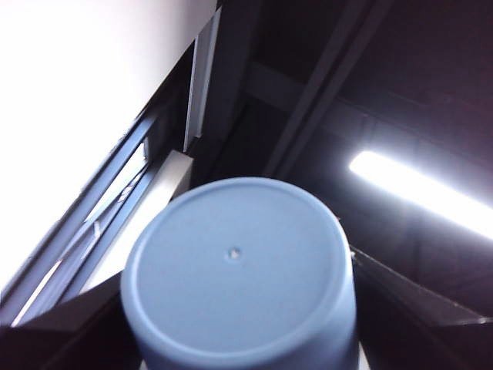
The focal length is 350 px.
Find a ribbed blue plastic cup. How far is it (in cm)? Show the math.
Position in the image: (236, 277)
Opposite edges: (122, 274), (351, 274)
Apparent size = 351 - 122 = 229 px
Physical size: about 5.7 cm
Distance from the camera = focal length * physical size / apparent size = 350 * 5.7 / 229 = 8.7 cm
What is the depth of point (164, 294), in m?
0.08
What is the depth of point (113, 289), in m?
0.10
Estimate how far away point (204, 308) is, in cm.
8.0
